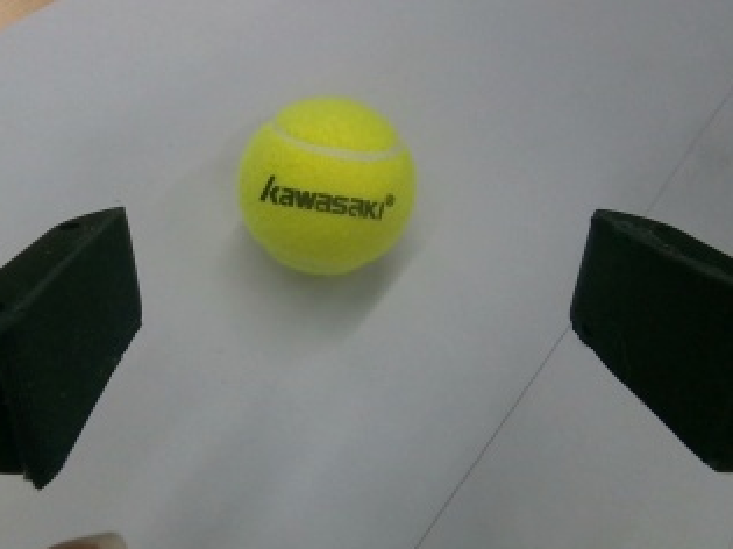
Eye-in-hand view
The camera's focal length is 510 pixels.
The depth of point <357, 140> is 16.8 cm.
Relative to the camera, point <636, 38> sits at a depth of 32.1 cm.
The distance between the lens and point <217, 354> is 19.2 cm.
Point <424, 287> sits 22.3 cm from the camera.
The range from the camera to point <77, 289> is 7.3 cm.
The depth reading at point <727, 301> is 7.1 cm.
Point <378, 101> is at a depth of 26.2 cm.
